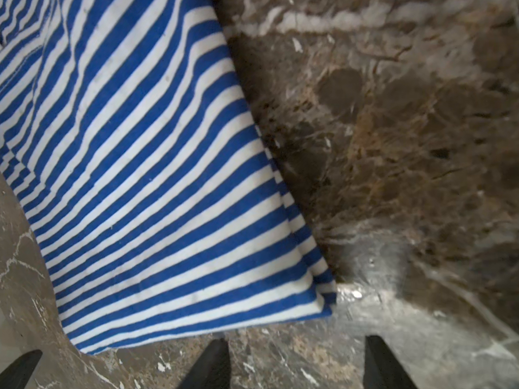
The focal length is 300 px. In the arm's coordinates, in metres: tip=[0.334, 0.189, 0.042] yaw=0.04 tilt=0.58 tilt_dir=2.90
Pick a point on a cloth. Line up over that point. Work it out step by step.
Cloth: at (105, 108)
Going straight down, the gripper lands at: (325, 316)
Gap right in the picture ≈ -0.108 m
Gap up in the picture ≈ 0.066 m
Picture right, in the arm's axes = (cos(yaw), sin(yaw)) = (cos(0.04), sin(0.04)) = (0.999, 0.040)
Picture up, in the arm's axes = (-sin(yaw), cos(yaw)) = (-0.040, 0.999)
Move = gap right · picture right + gap up · picture up = -0.108 · (0.999, 0.040) + 0.066 · (-0.040, 0.999) = (-0.111, 0.062) m
Goal = tip + move = (0.334, 0.189) + (-0.111, 0.062) = (0.223, 0.251) m
Length of the move = √((-0.111)² + 0.062²) = 0.127 m
Already lined up (within 0.02 m)? 0.127 ≥ 0.02, so no
